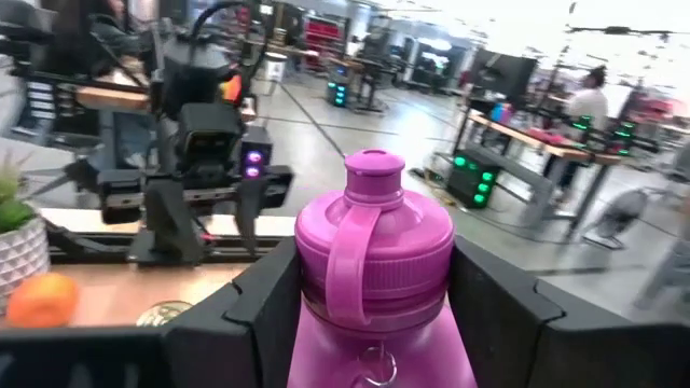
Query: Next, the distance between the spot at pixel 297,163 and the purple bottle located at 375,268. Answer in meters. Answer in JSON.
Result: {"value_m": 3.5}
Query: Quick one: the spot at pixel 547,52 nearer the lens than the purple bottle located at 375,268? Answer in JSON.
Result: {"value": false}
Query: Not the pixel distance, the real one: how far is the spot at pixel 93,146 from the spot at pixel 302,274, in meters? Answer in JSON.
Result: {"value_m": 2.3}
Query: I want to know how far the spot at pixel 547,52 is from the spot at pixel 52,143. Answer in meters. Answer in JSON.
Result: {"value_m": 5.2}
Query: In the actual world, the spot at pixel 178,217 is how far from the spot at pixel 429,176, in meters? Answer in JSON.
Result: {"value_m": 3.9}
